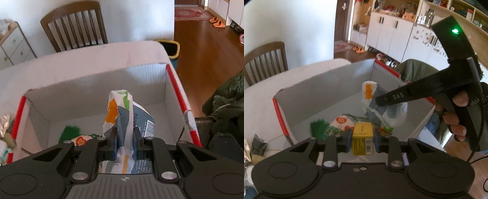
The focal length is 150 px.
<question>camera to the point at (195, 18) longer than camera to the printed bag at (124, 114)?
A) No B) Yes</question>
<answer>B</answer>
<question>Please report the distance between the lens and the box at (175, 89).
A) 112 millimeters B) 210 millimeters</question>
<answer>B</answer>
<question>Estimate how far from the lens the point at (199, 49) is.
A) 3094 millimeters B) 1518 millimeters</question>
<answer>B</answer>
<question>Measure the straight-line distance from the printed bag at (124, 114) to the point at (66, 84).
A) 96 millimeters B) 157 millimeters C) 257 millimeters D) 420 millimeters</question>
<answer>B</answer>
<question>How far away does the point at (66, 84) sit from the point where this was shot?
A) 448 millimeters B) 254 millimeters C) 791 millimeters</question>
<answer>B</answer>
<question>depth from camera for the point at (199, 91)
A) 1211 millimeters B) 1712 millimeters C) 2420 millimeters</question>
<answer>A</answer>
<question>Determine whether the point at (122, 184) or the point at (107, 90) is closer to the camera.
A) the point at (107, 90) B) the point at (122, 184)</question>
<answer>B</answer>
